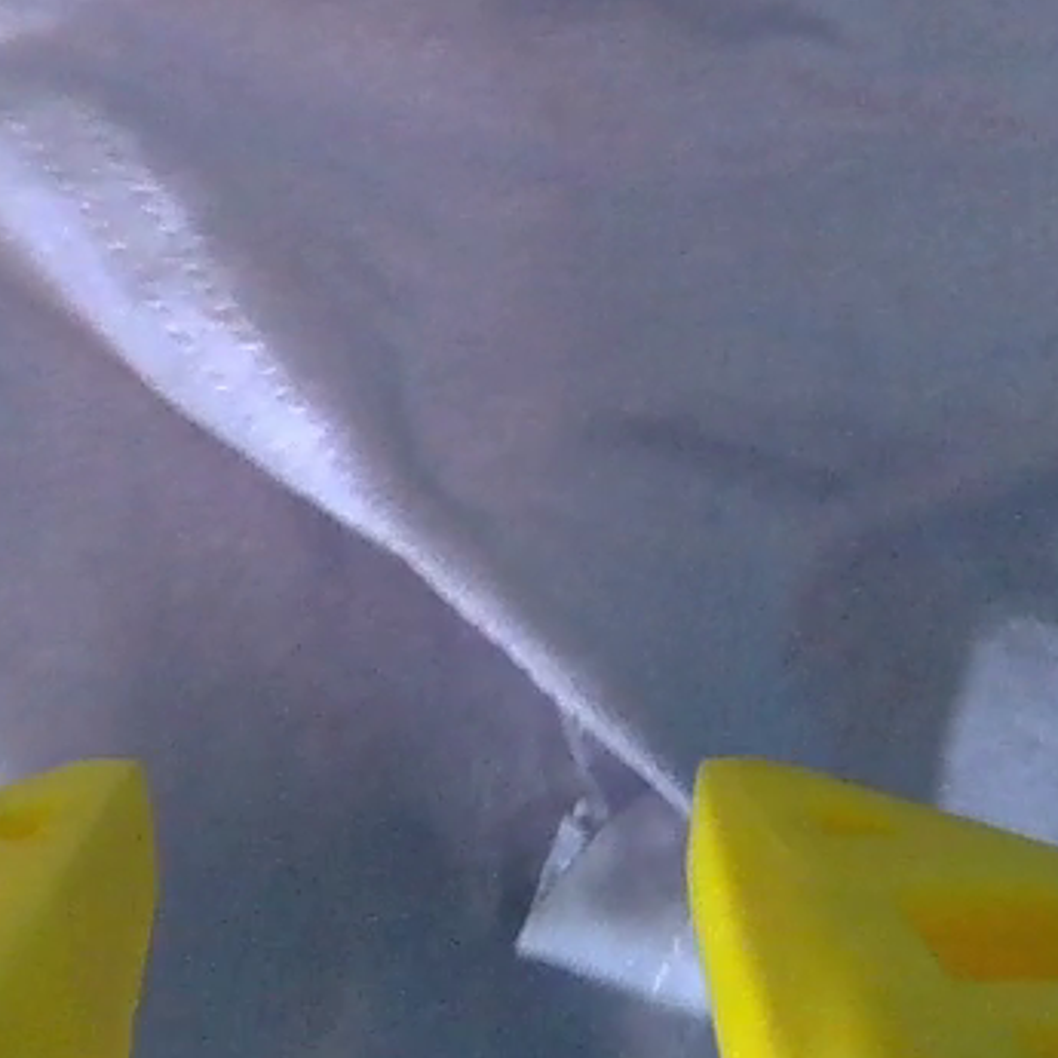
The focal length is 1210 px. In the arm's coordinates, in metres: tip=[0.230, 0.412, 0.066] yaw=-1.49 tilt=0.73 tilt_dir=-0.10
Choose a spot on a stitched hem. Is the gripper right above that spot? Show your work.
Stitched hem: pixel (154, 286)
Where the gripper would land: (357, 778)
Gap right in the image ≈ -0.025 m
Gap up in the image ≈ 0.056 m
Image right, in the arm's axes = (cos(yaw), sin(yaw)) = (cos(-1.49), sin(-1.49)) = (0.081, -0.997)
Image up, in the arm's axes = (-sin(yaw), cos(yaw)) = (0.997, 0.081)
Move = gap right * image right + gap up * image up = -0.025 * (0.081, -0.997) + 0.056 * (0.997, 0.081) = (0.054, 0.029) m
New position = tip + move = (0.230, 0.412) + (0.054, 0.029) = (0.284, 0.441) m
Distance to move = sqrt(0.054^2 + 0.029^2) = 0.061 m
Lined up (within 0.02 m)? 0.061 >= 0.02, so no
